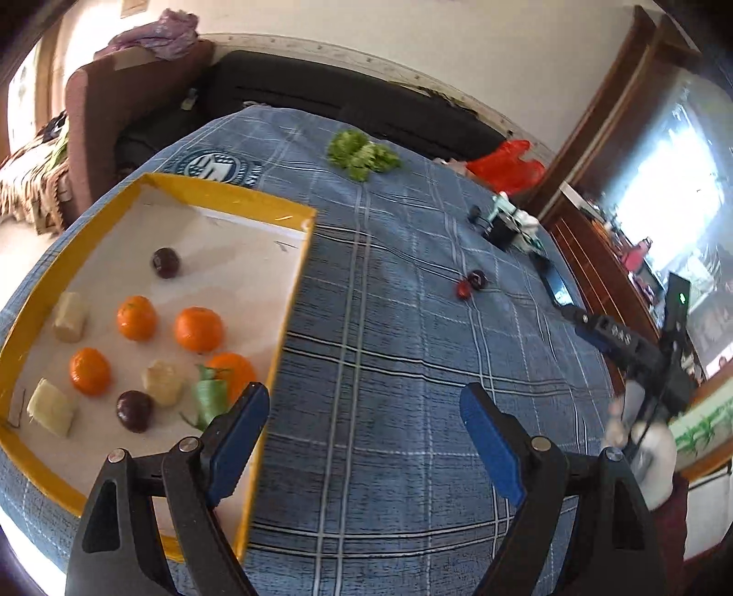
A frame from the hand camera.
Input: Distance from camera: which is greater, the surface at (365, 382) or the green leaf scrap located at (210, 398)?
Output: surface at (365, 382)
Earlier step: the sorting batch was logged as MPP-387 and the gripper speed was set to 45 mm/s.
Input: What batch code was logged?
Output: The batch was logged as MPP-387.
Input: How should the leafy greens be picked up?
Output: Gently, with a light pinch.
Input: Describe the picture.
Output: A gripper's dark jaws with blue pads reach over a blue plaid cloth holding a yellow-rimmed tray of orange fruits and other produce, with leafy greens farther back and a dark sofa behind.
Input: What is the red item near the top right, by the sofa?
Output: It looks like a crumpled red plastic bag.
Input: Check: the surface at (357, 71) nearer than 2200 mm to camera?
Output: Yes.
